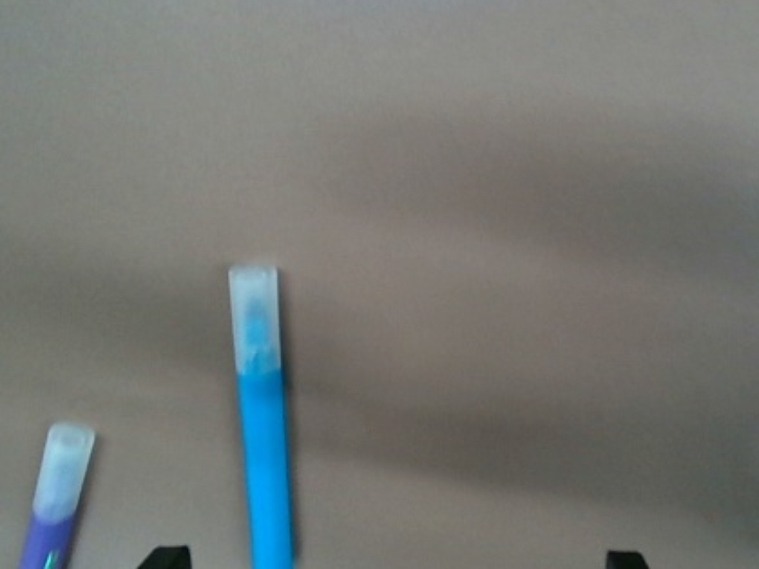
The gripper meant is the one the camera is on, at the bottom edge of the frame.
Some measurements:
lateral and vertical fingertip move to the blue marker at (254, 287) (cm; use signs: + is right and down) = (-5, -6)
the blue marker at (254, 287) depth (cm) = 23
